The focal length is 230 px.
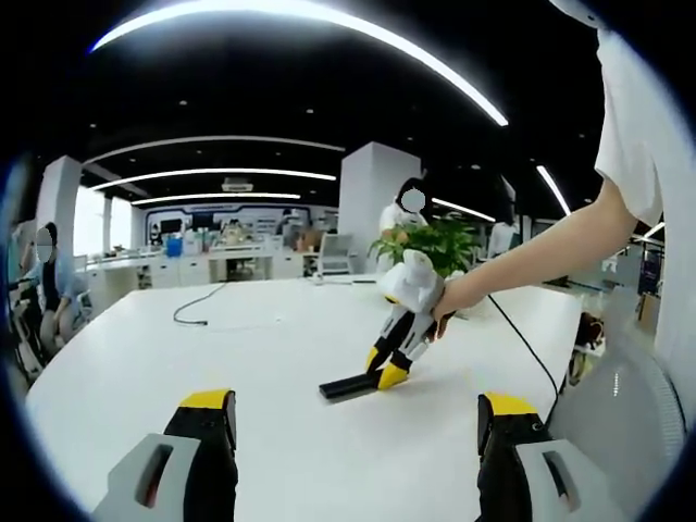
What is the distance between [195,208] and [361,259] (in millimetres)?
4338

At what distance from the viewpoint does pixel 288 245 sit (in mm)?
3187

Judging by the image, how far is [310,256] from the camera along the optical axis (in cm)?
278.1

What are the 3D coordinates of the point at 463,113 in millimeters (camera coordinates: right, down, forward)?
(1264, -2078, 2068)

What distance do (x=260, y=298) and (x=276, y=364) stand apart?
455 mm

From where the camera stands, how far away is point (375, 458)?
0.198m

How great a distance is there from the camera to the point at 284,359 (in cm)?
39.9

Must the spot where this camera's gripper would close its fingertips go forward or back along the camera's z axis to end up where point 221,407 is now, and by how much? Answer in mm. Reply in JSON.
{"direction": "back", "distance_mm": 49}

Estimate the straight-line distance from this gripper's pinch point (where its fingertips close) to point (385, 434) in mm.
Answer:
178

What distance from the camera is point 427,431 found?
0.238 metres

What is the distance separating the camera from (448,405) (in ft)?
0.936

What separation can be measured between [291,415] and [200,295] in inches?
29.27

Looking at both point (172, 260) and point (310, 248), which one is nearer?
point (172, 260)

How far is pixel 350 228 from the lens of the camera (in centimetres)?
350.3

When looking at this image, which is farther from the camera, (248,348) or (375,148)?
(375,148)

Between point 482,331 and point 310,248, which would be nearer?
point 482,331

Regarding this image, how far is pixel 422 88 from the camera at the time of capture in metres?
1.783

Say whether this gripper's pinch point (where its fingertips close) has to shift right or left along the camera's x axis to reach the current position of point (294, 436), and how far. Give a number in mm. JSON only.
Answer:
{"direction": "left", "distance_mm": 78}

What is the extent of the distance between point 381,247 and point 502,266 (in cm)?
58.5

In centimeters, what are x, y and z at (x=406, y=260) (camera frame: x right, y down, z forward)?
(5.8, -2.8, 29.4)

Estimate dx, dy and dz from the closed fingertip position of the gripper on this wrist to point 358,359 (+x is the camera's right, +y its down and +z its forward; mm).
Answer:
(-3, 96, 295)

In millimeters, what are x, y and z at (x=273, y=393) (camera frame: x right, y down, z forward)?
(-132, 167, 299)

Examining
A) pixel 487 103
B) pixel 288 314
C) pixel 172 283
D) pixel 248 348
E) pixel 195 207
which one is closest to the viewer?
pixel 248 348

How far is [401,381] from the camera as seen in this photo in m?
0.345

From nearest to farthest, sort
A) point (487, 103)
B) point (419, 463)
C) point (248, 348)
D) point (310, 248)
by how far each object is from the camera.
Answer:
1. point (419, 463)
2. point (248, 348)
3. point (487, 103)
4. point (310, 248)

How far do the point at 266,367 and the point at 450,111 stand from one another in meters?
3.112

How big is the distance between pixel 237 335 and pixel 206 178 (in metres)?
5.596
